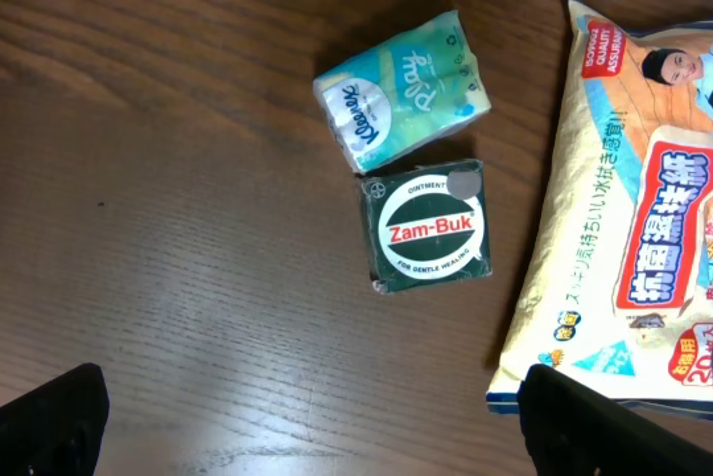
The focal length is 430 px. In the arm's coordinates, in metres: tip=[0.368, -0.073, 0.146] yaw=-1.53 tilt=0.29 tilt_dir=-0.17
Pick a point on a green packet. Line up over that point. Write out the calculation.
Green packet: pixel (402, 94)
Where the gripper would land: (291, 250)
Gap right in the image ≈ 0.051 m
Gap up in the image ≈ 0.082 m
Image right, in the arm's axes = (cos(yaw), sin(yaw)) = (cos(-1.53), sin(-1.53)) = (0.041, -0.999)
Image up, in the arm's axes = (-sin(yaw), cos(yaw)) = (0.999, 0.041)
Move = gap right × image right + gap up × image up = 0.051 × (0.041, -0.999) + 0.082 × (0.999, 0.041) = (0.084, -0.048) m
Target = tip + move = (0.368, -0.073) + (0.084, -0.048) = (0.452, -0.121) m
Distance to move = √(0.084² + (-0.048)²) = 0.097 m
Lined up to begin with (within 0.02 m)? 0.097 ≥ 0.02, so no
